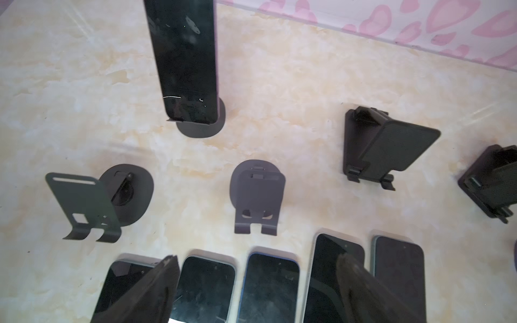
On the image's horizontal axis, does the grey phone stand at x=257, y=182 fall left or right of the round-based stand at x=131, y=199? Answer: right
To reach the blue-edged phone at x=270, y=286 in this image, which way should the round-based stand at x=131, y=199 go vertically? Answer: down
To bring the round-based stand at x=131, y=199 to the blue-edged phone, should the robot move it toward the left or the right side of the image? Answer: right
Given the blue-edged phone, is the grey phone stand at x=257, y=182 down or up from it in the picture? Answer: up
